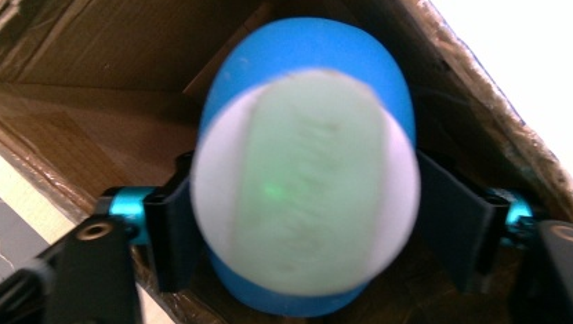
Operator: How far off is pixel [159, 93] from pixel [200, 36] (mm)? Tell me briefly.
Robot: From pixel [200, 36] to pixel [159, 93] it is 44 mm.
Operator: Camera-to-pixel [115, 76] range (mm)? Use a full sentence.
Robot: From the viewpoint of this photo, pixel [115, 76] is 139 mm away.
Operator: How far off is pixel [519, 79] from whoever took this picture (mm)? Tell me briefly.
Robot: The depth of pixel [519, 79] is 218 mm.
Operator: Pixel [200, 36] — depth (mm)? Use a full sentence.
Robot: From the look of it, pixel [200, 36] is 177 mm from the camera.
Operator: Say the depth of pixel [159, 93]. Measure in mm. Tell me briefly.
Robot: Pixel [159, 93] appears at a camera distance of 189 mm.
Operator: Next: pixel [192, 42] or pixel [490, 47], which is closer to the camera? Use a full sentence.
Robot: For pixel [192, 42] versus pixel [490, 47], closer to the camera is pixel [192, 42].
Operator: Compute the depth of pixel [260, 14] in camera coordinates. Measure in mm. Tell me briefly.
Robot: Measured from the camera, pixel [260, 14] is 213 mm away.
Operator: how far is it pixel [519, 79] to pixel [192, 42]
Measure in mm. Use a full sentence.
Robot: The vector from pixel [519, 79] to pixel [192, 42] has a length of 230 mm.
